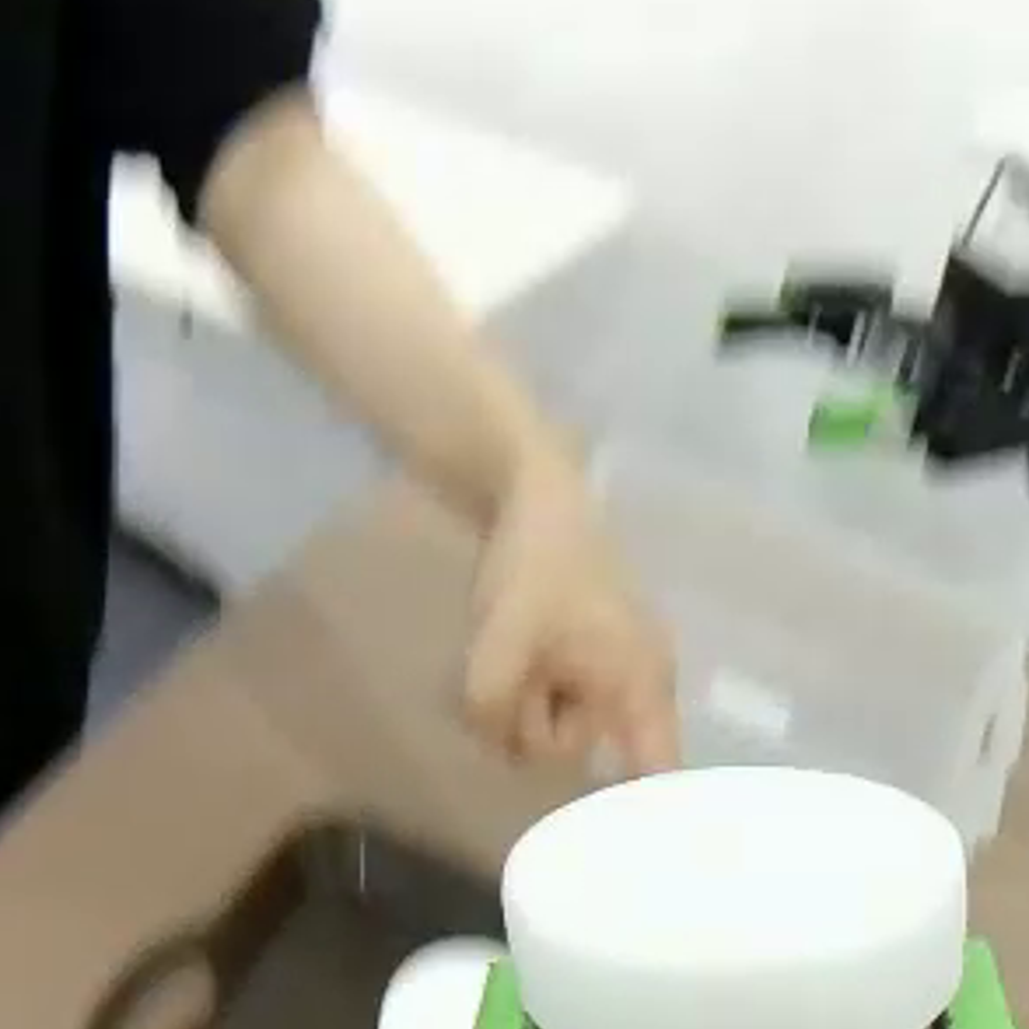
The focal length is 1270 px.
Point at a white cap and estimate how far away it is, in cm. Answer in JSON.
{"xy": [715, 925], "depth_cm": 11.9}
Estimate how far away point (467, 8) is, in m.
1.41
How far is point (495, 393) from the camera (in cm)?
53.6
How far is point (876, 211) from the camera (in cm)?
140.7
